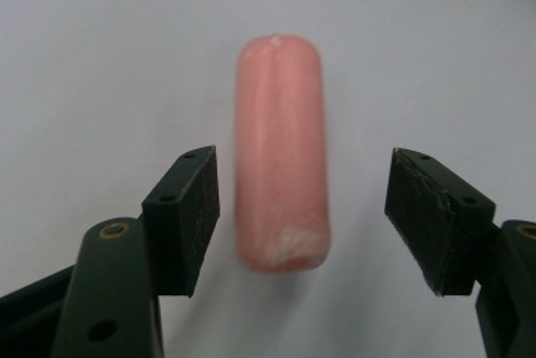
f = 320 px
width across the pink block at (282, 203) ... 27 mm
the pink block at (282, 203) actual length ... 74 mm
